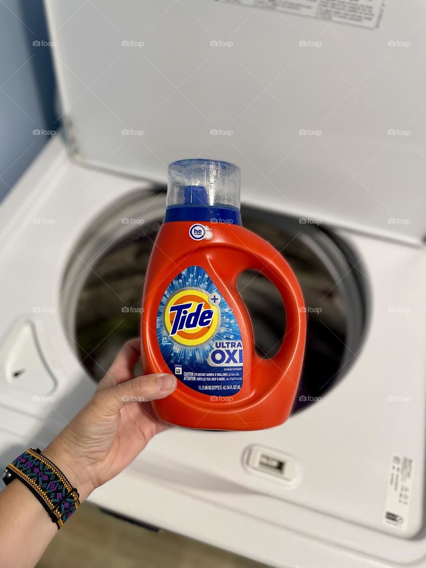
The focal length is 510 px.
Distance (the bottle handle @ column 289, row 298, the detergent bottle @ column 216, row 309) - 6 centimetres
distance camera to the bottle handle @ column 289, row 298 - 43 centimetres
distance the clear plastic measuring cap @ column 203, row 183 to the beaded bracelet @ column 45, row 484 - 28 centimetres
